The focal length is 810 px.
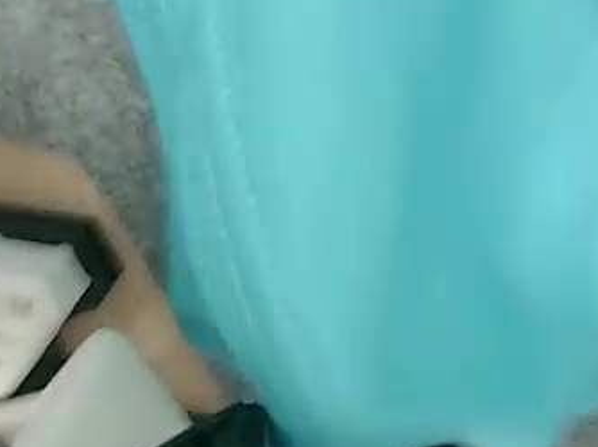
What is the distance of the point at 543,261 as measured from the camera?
0.489ft

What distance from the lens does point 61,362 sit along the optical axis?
7.29 inches

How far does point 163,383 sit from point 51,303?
0.036m

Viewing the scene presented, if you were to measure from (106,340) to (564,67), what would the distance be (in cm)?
10.6

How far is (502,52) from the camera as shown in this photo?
0.450ft

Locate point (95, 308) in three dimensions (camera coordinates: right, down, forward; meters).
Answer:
(-0.046, 0.019, 0.181)

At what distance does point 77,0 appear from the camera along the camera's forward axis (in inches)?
6.02

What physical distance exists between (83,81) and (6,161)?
2.6 cm

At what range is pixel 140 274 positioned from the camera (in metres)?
0.175

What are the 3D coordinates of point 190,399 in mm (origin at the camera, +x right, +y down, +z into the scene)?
(-26, 41, 187)

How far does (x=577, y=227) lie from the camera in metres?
0.148

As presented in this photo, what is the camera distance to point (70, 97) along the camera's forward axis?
161 mm

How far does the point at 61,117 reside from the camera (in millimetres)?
163

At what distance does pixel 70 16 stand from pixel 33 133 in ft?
0.083

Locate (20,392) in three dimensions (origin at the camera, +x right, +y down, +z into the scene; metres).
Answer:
(-0.061, 0.037, 0.178)

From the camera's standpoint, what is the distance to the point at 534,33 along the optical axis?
0.445ft
